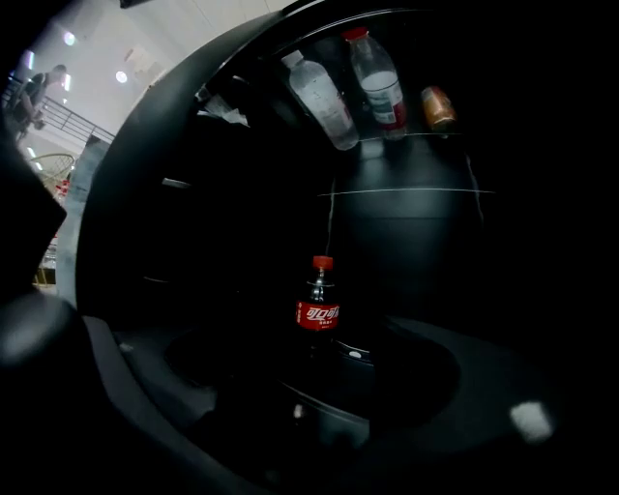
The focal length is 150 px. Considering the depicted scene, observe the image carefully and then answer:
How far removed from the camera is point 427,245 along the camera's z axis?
20.1 cm

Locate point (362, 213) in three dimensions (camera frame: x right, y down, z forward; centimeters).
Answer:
(10.4, -5.8, 25.8)

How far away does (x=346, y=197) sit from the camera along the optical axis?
0.908 feet

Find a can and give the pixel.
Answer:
(437, 107)

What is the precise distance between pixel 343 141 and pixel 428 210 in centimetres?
21.4

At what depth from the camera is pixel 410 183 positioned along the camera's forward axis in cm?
22.4

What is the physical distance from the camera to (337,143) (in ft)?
0.899

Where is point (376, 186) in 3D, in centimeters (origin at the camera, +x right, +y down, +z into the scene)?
(13.4, -11.1, 25.2)

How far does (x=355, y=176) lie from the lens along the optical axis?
0.273 metres

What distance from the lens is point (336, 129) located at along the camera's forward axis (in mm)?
234

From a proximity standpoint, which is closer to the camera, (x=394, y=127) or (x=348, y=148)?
(x=394, y=127)

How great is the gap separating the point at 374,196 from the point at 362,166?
0.073 m

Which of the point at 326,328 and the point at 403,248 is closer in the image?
the point at 326,328

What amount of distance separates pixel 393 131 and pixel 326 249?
27.6 cm

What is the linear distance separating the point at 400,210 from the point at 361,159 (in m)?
0.137

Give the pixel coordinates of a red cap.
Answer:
(357, 34)

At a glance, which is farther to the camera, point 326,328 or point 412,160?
point 412,160

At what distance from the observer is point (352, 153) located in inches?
11.09

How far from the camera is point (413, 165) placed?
224 mm
